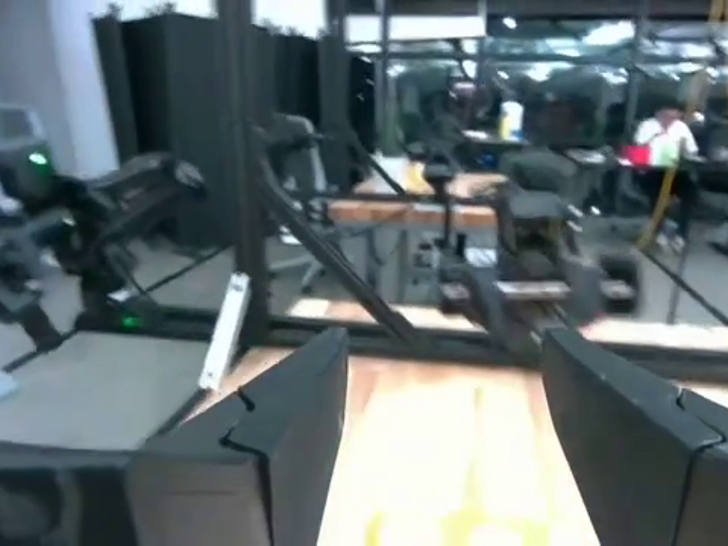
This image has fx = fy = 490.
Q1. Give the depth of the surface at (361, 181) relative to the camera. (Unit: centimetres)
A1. ~202.3 cm

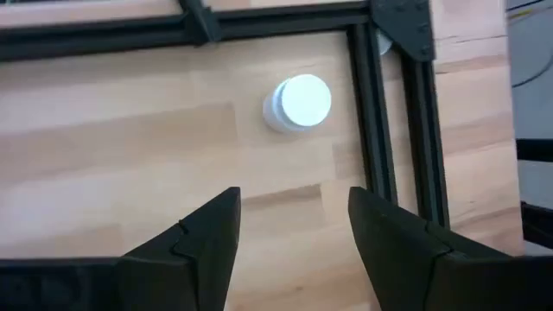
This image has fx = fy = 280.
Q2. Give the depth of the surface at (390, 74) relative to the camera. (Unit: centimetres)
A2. ~27.7 cm

